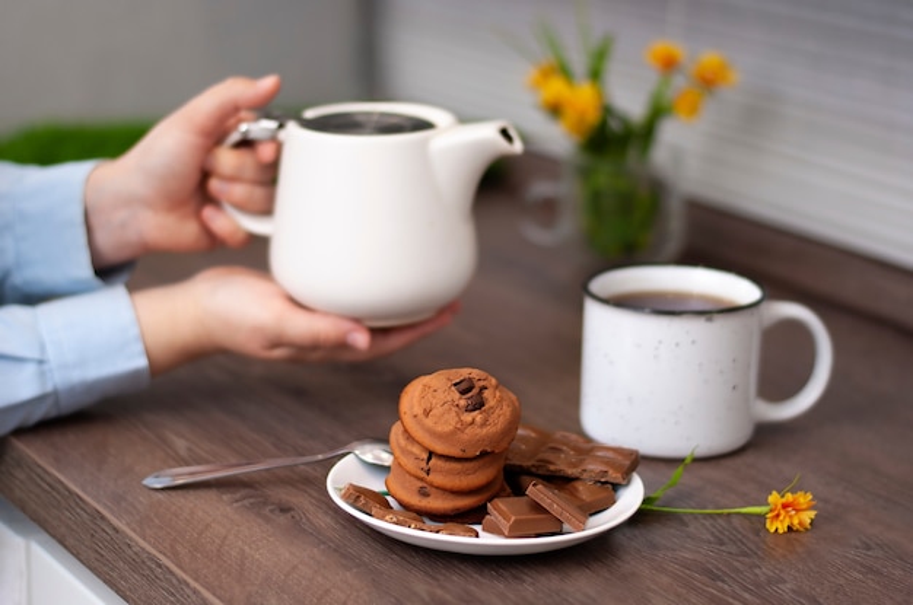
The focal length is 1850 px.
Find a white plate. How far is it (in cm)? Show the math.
Position in the image: (484, 538)
Opposite edges: (333, 500), (624, 521)
Size in pixels = sqrt((624 - 333)^2 + (521 - 500)^2) = 292 px
Actual size: about 14.0 cm
Depth = focal length * actual size / size in pixels = 1850 * 14.0 / 292 = 88.7 cm
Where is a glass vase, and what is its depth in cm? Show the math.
Position in the image: (613, 209)
Opposite edges: (525, 200), (684, 215)
Size in pixels = sqrt((684 - 525)^2 + (215 - 200)^2) = 160 px
Actual size: about 11.0 cm
Depth = focal length * actual size / size in pixels = 1850 * 11.0 / 160 = 127.2 cm
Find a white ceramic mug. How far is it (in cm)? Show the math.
Position in the image: (686, 362)
Opposite edges: (584, 362), (832, 359)
Size in pixels = sqrt((832 - 584)^2 + (362 - 359)^2) = 248 px
Actual size: about 12.9 cm
Depth = focal length * actual size / size in pixels = 1850 * 12.9 / 248 = 96.2 cm
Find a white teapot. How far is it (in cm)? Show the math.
Position in the image: (375, 207)
Opposite edges: (270, 251), (521, 143)
Size in pixels = sqrt((521 - 270)^2 + (251 - 143)^2) = 273 px
Actual size: about 14.8 cm
Depth = focal length * actual size / size in pixels = 1850 * 14.8 / 273 = 100.3 cm
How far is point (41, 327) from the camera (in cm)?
103.4
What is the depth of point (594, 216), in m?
1.28
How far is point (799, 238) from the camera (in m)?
1.27
